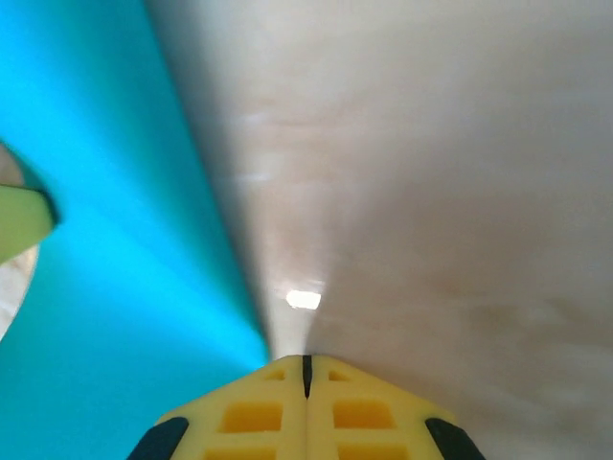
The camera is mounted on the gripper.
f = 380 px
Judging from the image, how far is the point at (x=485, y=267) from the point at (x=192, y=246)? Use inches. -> Roughly 2.7 in.
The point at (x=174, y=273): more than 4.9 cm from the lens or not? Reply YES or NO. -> YES
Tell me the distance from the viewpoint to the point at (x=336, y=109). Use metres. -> It's roughly 0.072 m from the lens.
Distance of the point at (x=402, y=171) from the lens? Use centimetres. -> Approximately 7.0 cm.
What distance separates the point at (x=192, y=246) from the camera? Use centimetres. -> I'd estimate 9.9 cm.
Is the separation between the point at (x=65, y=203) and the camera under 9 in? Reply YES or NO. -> YES
